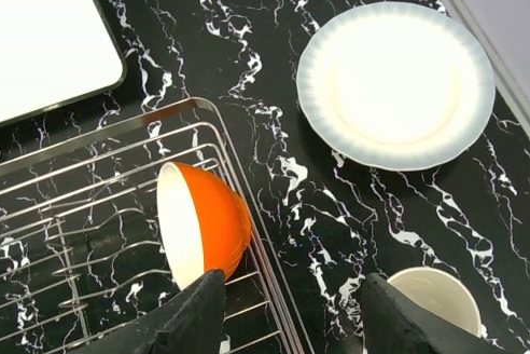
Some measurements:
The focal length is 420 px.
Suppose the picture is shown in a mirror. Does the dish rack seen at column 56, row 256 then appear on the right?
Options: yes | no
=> yes
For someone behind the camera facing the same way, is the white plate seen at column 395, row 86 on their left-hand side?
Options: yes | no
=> no
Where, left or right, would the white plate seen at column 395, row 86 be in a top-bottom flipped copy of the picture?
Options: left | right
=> right
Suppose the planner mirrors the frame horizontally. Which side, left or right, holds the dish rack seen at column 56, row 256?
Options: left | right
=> right
